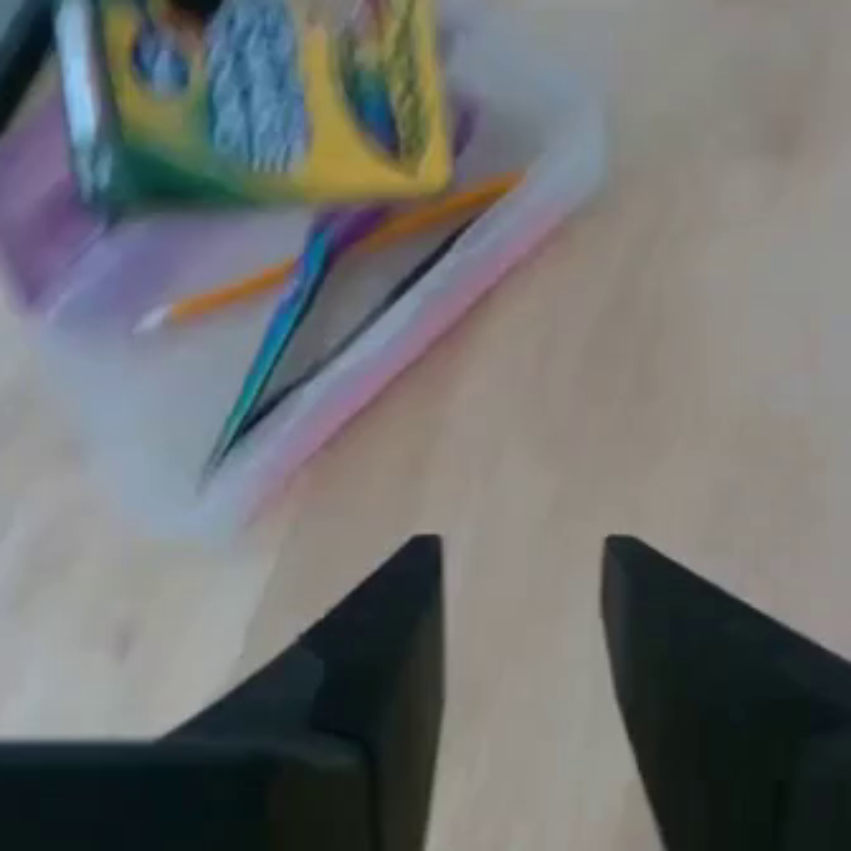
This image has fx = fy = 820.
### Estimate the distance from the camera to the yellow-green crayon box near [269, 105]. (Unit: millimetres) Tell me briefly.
Approximately 219 mm.

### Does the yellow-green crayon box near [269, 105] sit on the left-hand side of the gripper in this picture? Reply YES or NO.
YES

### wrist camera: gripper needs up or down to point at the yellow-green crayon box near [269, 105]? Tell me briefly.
Up, as the camera sees it.

